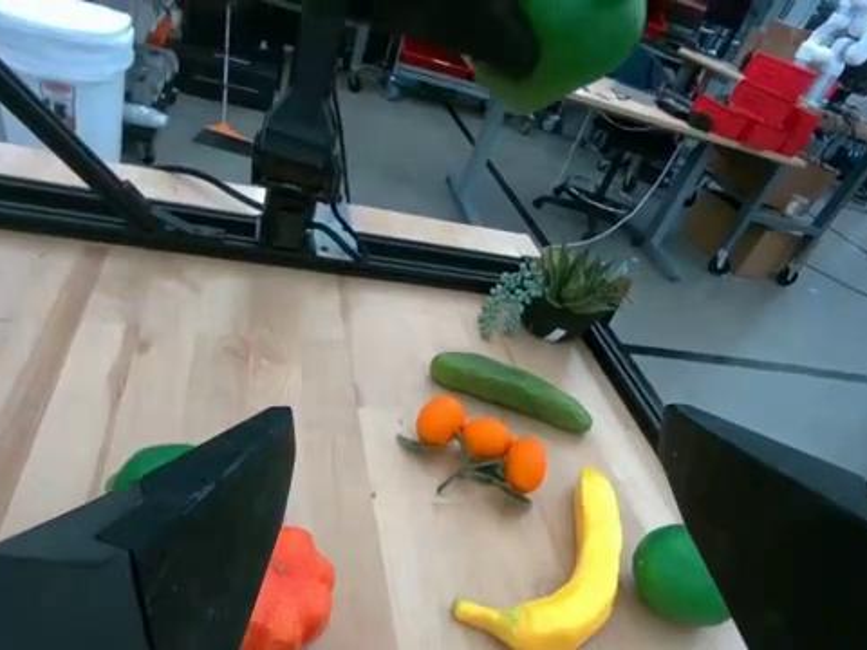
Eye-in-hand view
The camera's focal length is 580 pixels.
**Question:** If the photo were rotated 90 degrees clockwise, which would be further right: the lime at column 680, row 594 or the cucumber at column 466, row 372?
**Answer:** the cucumber

**Question:** Where should a text box go to avoid covering the lime, left or right?
**Answer:** left

**Question:** If the camera panned right, would the lime's distance from the centre of the view grow?
**Answer:** no

**Question:** Trimming the picture strip by strip from its top, does the lime survive longer than the cucumber?
**Answer:** yes

